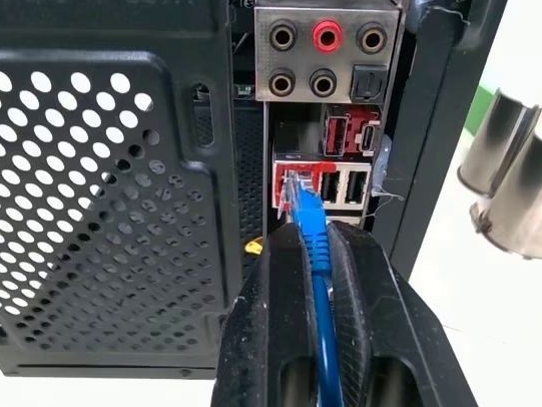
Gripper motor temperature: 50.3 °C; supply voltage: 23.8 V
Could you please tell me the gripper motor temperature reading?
50.3 °C
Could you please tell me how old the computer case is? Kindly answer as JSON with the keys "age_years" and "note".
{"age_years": null, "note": "The age can't be told from the photo."}
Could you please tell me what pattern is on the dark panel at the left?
Rows of small round holes
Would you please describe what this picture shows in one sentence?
A black gripper holds a blue network cable at the ports on the back of a dark computer case, with shiny metal cylinders on a white surface to the right.
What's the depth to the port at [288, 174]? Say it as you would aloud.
one hundred thirty-five millimetres
